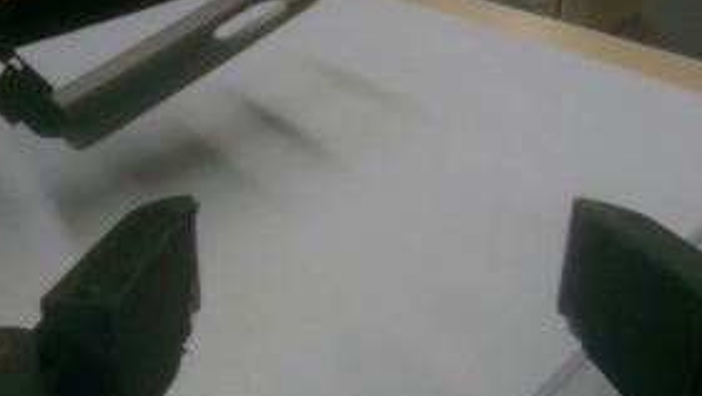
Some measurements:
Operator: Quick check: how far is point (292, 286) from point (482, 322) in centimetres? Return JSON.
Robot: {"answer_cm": 9.0}
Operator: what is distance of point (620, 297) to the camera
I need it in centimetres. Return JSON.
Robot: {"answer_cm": 8.6}
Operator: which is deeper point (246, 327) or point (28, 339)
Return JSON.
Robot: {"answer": "point (246, 327)"}
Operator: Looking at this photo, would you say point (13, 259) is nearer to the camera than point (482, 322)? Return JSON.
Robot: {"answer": false}
